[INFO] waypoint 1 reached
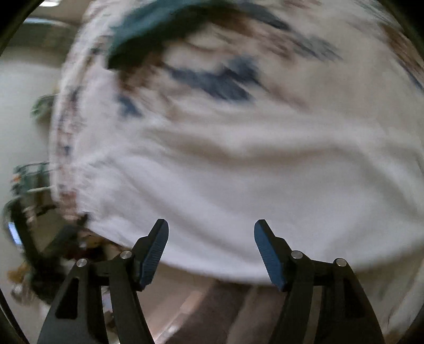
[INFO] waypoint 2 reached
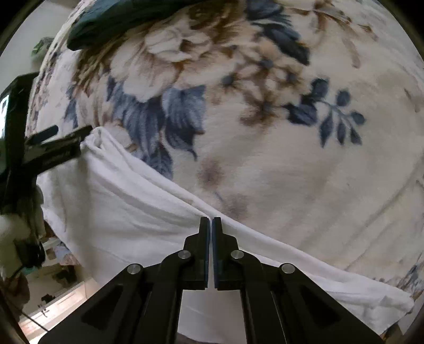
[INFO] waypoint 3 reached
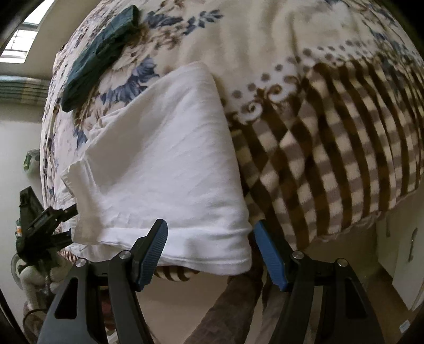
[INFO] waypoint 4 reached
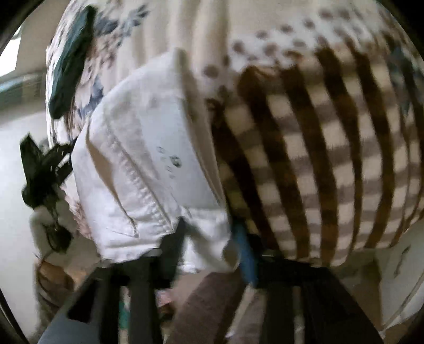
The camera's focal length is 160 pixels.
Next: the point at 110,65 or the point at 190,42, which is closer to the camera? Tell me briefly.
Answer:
Looks like the point at 190,42.
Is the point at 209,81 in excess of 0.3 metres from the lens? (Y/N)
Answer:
N
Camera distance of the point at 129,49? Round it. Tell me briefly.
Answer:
Roughly 0.15 metres.
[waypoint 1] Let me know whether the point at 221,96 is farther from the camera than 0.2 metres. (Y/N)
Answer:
Y
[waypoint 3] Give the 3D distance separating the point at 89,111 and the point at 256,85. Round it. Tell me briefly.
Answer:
That's roughly 0.31 metres.
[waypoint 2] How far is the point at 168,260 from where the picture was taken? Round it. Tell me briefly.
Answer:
Somewhere near 0.07 metres.
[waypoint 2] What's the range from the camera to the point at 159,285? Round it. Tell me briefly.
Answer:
About 0.06 metres.
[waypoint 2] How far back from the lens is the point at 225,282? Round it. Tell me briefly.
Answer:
It's 0.06 metres away.
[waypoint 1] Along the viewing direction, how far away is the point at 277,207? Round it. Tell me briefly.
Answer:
Roughly 0.22 metres.
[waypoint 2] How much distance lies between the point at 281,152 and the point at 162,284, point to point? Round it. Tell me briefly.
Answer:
I'd say 0.15 metres.
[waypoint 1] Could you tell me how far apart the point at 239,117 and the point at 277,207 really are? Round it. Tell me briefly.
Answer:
The distance is about 0.14 metres.
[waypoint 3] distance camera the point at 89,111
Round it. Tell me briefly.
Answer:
Approximately 0.24 metres.
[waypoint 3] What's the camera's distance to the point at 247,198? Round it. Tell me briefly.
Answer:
The camera is 0.13 metres from the point at 247,198.
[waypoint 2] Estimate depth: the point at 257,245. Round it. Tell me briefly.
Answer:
That's 0.14 metres.
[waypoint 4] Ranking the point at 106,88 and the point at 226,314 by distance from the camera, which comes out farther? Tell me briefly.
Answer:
It's the point at 226,314.
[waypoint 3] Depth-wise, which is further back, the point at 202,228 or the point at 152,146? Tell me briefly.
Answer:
The point at 152,146 lies farther out.
